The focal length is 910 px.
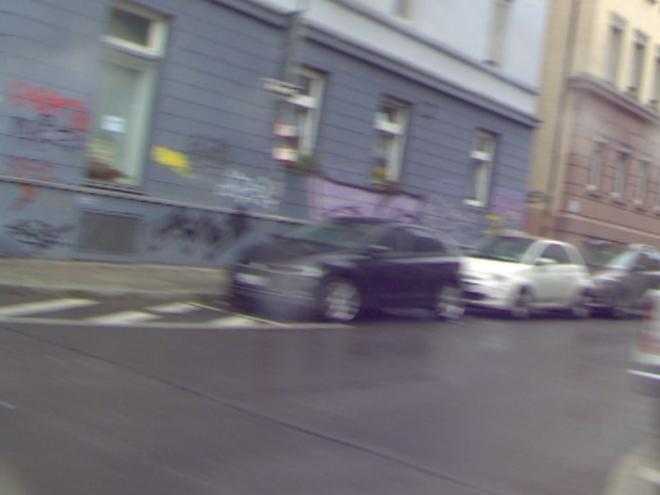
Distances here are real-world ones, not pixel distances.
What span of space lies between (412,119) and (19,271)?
31.6ft

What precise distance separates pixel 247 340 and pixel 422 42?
1149 centimetres

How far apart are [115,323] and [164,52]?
239 inches

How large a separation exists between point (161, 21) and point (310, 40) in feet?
10.2

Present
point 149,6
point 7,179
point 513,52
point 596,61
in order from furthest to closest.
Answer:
point 596,61 > point 513,52 > point 149,6 > point 7,179

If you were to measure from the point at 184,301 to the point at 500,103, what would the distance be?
12.3 metres

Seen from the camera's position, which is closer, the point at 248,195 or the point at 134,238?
the point at 134,238

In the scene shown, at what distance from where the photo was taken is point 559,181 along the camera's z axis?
1047 inches

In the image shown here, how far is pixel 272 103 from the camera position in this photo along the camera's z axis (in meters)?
17.0

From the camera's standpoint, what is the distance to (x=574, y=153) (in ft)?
86.4

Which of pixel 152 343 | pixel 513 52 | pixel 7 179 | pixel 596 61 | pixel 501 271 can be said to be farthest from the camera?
pixel 596 61

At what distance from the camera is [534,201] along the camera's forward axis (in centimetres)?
2705

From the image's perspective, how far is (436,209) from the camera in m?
21.1

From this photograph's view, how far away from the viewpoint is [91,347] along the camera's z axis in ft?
29.3

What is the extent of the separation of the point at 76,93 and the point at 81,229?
191cm

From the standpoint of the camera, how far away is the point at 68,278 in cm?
1300

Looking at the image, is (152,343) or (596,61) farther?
(596,61)

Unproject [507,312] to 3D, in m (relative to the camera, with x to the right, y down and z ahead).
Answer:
(3.13, 1.12, 15.87)

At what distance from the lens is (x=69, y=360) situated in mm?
8233

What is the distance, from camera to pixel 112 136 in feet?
50.9

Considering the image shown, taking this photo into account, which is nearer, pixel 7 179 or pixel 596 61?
pixel 7 179

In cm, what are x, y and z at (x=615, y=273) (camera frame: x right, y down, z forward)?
(611, 55, 1893)

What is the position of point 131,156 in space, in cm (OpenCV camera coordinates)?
(-311, -143, 1574)
